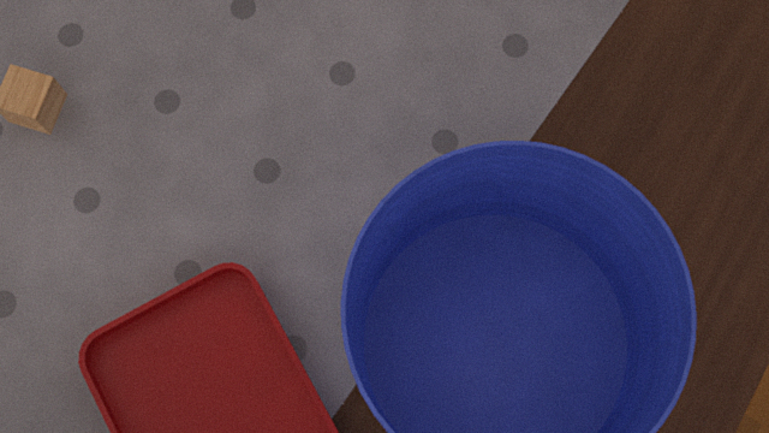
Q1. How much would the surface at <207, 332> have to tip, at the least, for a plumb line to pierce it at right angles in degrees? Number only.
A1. 0

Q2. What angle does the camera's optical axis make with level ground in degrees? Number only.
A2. 75

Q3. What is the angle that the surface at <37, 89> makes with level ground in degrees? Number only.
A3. 0

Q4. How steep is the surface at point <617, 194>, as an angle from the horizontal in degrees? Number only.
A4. 88

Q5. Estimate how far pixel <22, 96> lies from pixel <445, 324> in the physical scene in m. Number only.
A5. 0.19

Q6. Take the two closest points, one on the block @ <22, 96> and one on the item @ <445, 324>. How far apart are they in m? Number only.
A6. 0.15

